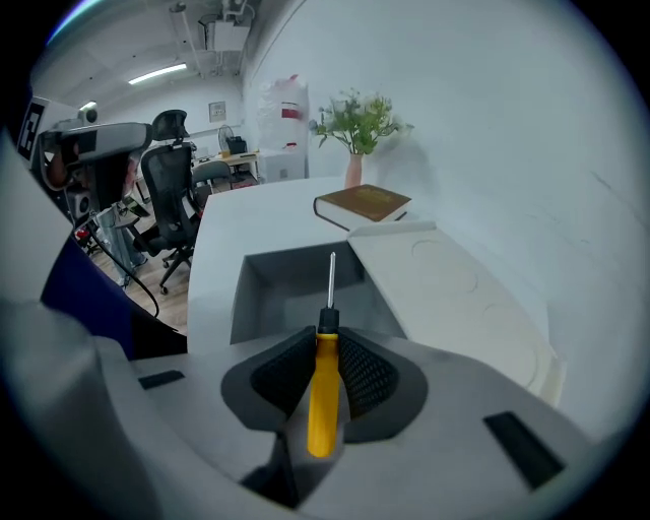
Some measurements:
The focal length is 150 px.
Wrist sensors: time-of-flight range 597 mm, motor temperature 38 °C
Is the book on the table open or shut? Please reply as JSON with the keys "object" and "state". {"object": "book", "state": "shut"}
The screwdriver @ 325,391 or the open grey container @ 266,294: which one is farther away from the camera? Probably the open grey container.
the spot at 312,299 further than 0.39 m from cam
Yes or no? no
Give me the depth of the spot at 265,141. The spot at 265,141 sits about 0.858 m away.
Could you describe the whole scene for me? A gripper holds a tool in front of a white table against a plain white wall, with a grey bin, a book and a vase of flowers on the table. Off to the left is a workspace with office chairs, a desk, a fan and bright ceiling lights.
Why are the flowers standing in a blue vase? The vase is pink, not blue.
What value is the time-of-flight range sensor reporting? The time-of-flight range sensor is reporting 597 mm.
